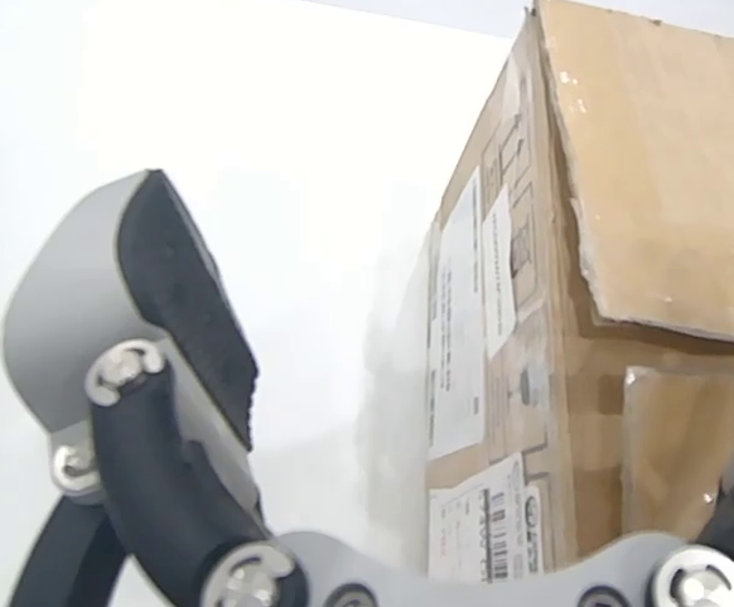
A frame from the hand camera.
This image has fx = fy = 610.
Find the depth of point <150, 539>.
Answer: 3.2 inches.
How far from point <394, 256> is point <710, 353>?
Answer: 7.9 inches.
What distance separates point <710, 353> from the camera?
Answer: 5.2 inches.
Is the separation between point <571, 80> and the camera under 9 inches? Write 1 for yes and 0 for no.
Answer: 1
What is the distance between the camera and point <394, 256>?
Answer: 12.6 inches.
